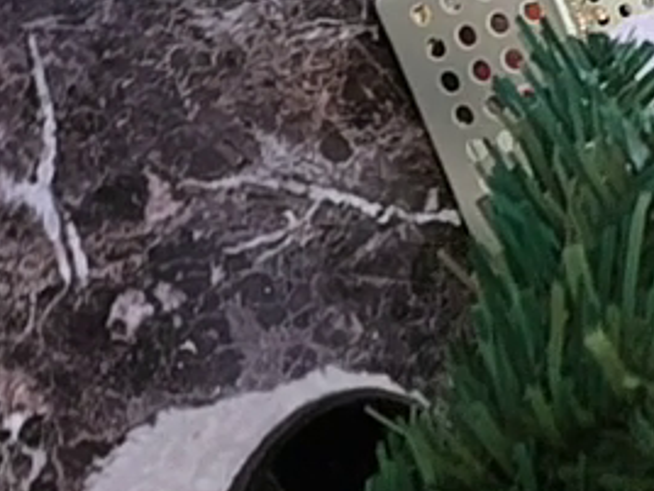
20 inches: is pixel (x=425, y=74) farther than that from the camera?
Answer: No.
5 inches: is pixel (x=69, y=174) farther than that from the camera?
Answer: Yes.
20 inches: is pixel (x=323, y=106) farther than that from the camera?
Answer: No.
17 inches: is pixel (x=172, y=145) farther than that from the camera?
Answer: No.
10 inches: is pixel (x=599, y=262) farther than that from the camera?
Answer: No.
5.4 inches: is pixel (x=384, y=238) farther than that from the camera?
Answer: Yes.
